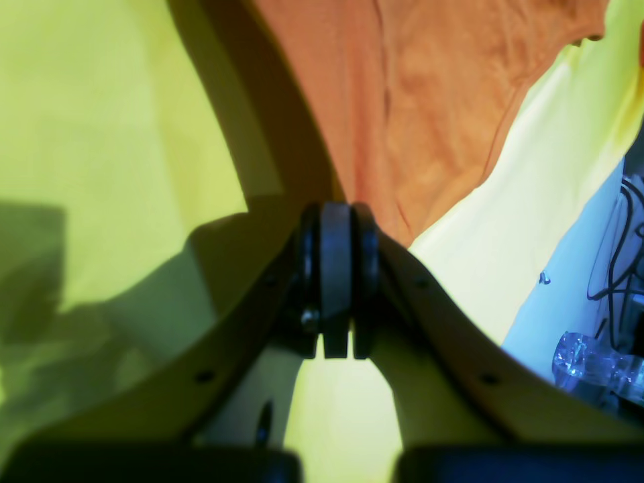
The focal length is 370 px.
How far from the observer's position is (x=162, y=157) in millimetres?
137

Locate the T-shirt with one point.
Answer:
(422, 100)

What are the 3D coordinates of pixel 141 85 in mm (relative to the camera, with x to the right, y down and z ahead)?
(-61, -53, 128)

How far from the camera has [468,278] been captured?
12.12 inches

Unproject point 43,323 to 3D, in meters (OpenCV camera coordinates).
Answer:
(-0.093, 0.028, 0.128)

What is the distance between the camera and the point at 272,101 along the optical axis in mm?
145

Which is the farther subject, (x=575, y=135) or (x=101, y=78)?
(x=575, y=135)

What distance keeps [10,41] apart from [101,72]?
2.2cm

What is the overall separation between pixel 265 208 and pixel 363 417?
184mm

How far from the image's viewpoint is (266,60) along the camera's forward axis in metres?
0.140

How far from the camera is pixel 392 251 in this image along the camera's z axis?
9.3 centimetres

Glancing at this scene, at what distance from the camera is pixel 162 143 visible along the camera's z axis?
0.137m

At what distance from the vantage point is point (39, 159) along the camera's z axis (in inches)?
4.63

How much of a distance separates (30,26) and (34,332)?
0.311 ft

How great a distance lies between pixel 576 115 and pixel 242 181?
37.8 cm

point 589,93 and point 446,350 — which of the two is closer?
point 446,350

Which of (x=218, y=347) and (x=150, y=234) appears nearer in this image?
(x=218, y=347)

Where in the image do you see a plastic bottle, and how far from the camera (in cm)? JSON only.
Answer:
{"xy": [622, 378], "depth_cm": 49.4}

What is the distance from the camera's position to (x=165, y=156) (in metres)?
0.138
